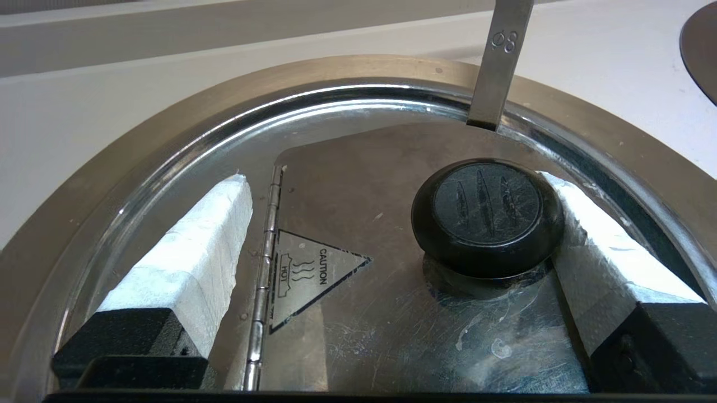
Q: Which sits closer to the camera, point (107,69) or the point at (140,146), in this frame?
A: the point at (140,146)
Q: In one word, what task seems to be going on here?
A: Opening
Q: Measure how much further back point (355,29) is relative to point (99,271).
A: 13.6 cm
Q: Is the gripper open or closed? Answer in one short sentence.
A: The gripper is open.
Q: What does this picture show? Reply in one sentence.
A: Two gripper fingers with pale wrapped tips are over a round, hinged metal lid with a black knob and a caution label, with a flat metal handle sticking out at the rim.
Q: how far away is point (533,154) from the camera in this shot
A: 17.2 cm
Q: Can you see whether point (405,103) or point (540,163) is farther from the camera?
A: point (405,103)
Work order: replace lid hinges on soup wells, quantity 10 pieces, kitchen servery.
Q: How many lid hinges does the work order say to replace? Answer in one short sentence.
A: The work order says to replace 10 pieces.
